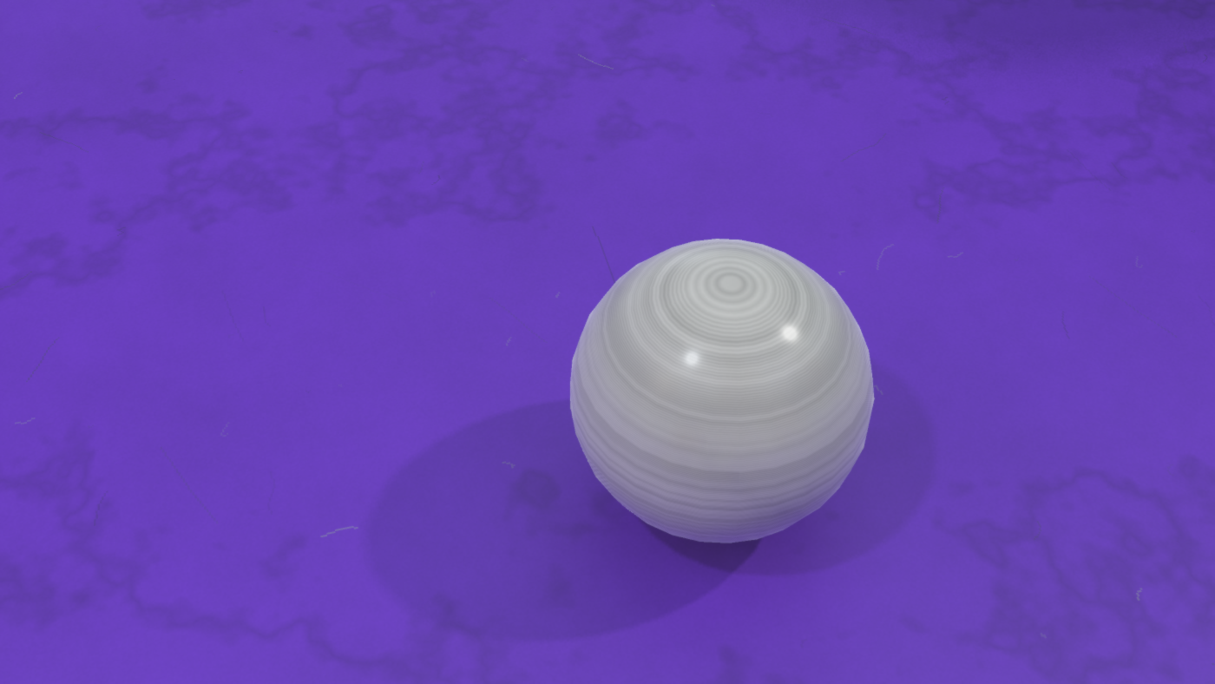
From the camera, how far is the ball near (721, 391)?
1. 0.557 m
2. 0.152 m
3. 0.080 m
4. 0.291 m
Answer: 4.
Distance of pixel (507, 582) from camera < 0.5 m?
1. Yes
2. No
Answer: 1.
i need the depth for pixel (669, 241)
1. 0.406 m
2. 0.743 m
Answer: 1.
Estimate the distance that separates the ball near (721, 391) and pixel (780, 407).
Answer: 0.012 m.
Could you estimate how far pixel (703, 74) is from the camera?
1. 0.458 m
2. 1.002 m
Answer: 1.
